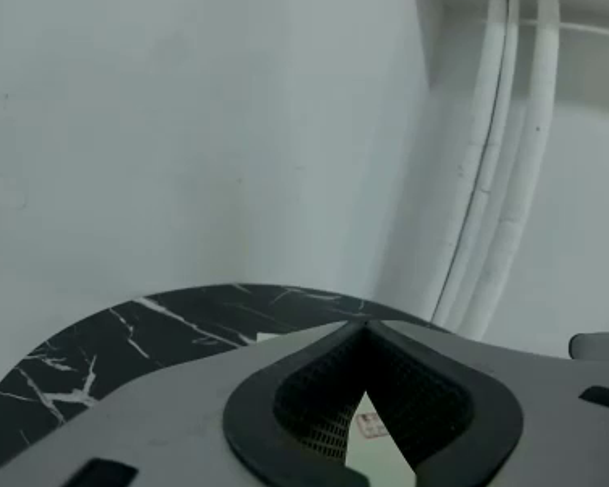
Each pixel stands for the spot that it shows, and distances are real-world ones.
Measure how far point (469, 154) and point (511, 282) are from each other. No need to be exact.
520 mm.
Measure how far point (235, 114) and point (139, 185) are from each other. No need to be exact.
206 mm.
Is point (441, 317) more remote from the camera than point (469, 154)?
Yep.
Let me know the depth of point (139, 185). No need to be exact.
361 mm.
What is the range offset of point (411, 151) behind point (235, 114)? No need to be exact.
492 mm.
Do you think point (223, 127) or point (511, 282) is closer to the camera?
Point (223, 127).
